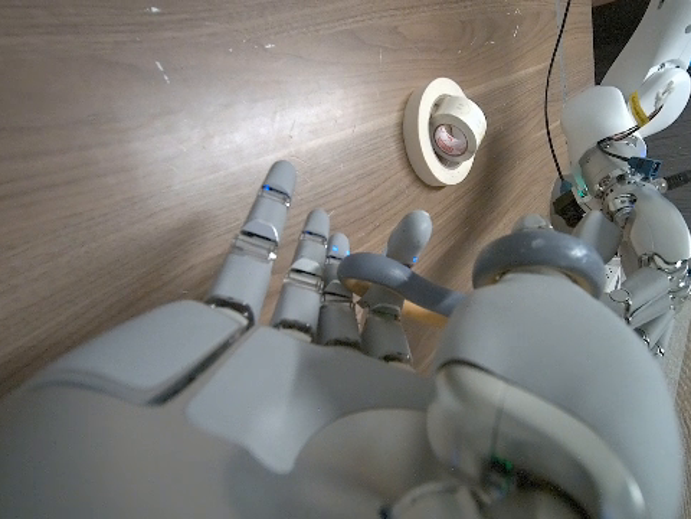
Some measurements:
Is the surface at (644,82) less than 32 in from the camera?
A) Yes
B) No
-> A
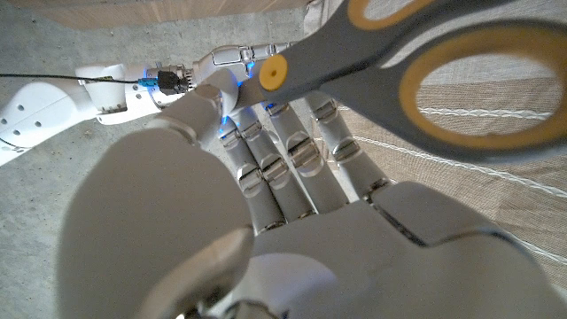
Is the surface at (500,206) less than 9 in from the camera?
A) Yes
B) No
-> B
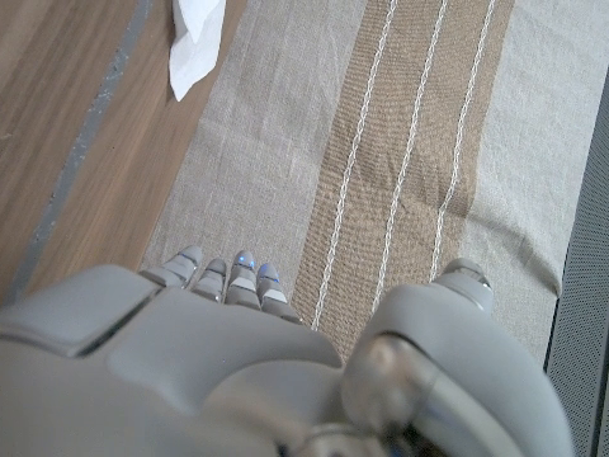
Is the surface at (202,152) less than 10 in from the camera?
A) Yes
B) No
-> B
